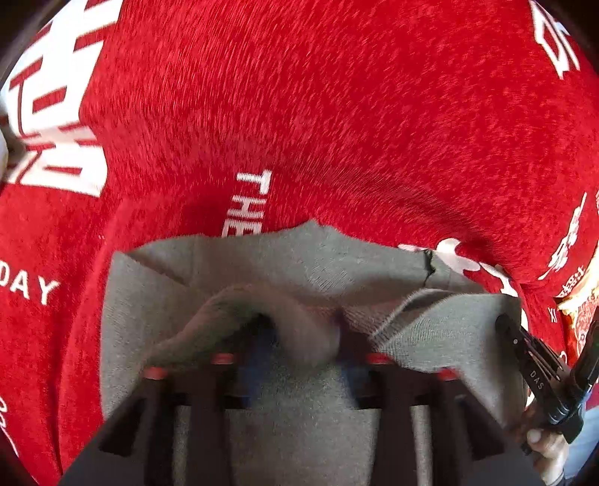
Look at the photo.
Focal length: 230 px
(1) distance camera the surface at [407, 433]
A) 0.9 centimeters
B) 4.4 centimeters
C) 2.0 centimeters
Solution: B
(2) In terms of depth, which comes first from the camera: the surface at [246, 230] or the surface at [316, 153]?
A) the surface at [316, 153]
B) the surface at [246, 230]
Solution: A
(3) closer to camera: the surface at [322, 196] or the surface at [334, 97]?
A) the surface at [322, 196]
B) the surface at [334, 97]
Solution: B
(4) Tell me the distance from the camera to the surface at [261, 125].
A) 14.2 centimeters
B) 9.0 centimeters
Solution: A
